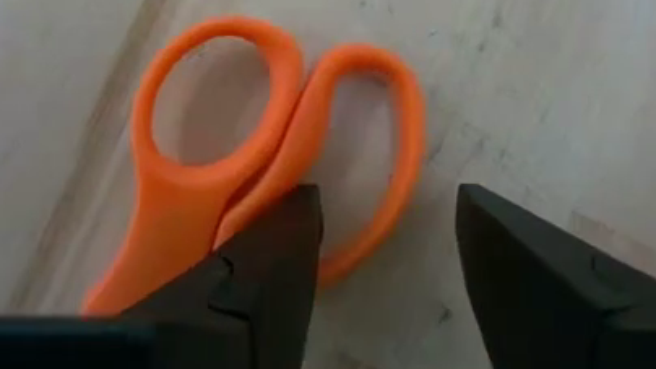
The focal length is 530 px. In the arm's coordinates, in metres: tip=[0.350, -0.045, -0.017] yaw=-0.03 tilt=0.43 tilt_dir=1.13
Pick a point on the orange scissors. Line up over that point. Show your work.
Orange scissors: at (265, 163)
Spot straight below the gripper: (390, 204)
Gap right in the image ≈ -0.026 m
Gap up in the image ≈ 0.009 m
Image right, in the arm's axes = (cos(yaw), sin(yaw)) = (cos(-0.03), sin(-0.03)) = (1.000, -0.030)
Image up, in the arm's axes = (-sin(yaw), cos(yaw)) = (0.030, 1.000)
Move = gap right × image right + gap up × image up = -0.026 × (1.000, -0.030) + 0.009 × (0.030, 1.000) = (-0.026, 0.010) m
Target = tip + move = (0.350, -0.045) + (-0.026, 0.010) = (0.324, -0.035) m
Distance to move = √((-0.026)² + 0.010²) = 0.028 m
Lined up to begin with (within 0.02 m)? 0.028 ≥ 0.02, so no
